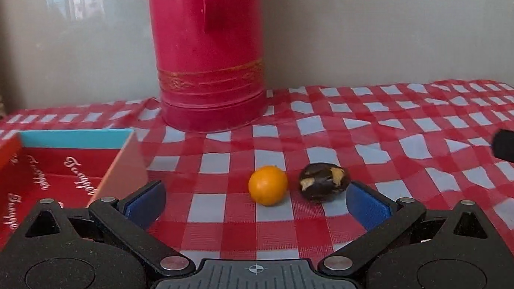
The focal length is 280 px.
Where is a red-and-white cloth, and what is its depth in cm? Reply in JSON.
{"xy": [419, 141], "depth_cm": 28.2}
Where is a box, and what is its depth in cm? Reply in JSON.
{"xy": [75, 168], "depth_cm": 25.3}
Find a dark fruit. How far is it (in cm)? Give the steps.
Pixel: (321, 180)
Opposite edges: (324, 162), (324, 200)
Apparent size = 200 - 162 = 38 px
Real size ~ 3.1 cm
Distance = focal length * real size / apparent size = 280 * 3.1 / 38 = 22.8 cm
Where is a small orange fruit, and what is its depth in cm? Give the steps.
Pixel: (267, 183)
Opposite edges: (248, 186), (287, 186)
Apparent size = 287 - 248 = 39 px
Real size ~ 3.2 cm
Distance = focal length * real size / apparent size = 280 * 3.2 / 39 = 23.0 cm
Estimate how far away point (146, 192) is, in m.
0.113
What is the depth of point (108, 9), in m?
0.422
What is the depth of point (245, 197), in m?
0.239
